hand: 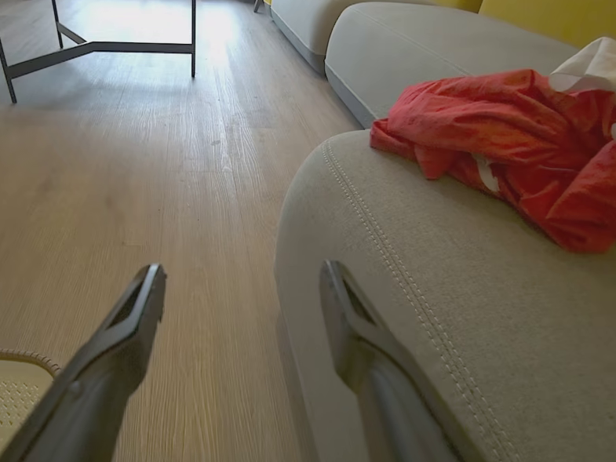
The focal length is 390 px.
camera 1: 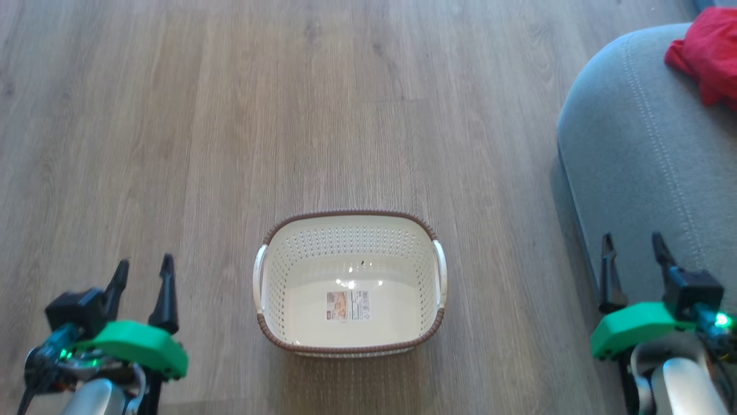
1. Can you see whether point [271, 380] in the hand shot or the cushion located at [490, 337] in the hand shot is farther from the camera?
Point [271, 380] in the hand shot
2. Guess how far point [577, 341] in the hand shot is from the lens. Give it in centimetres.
25.7 cm
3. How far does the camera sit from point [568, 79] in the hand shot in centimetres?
31.5 cm
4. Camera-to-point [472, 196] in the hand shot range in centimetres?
37.3 cm
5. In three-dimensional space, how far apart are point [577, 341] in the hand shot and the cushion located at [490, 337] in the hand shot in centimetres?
4.6 cm
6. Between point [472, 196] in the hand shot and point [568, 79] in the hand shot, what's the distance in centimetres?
11.1 cm
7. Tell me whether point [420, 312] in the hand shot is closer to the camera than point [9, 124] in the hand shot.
Yes
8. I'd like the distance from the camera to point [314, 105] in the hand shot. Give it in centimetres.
146.7 cm
